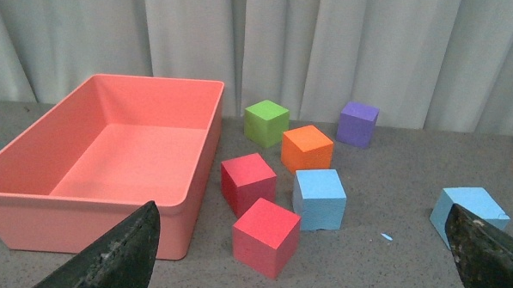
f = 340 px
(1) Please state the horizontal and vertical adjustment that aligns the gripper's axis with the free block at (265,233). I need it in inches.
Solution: left by 0.4 in, then down by 8.1 in
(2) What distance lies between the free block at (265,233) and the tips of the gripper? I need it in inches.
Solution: 11.7 in
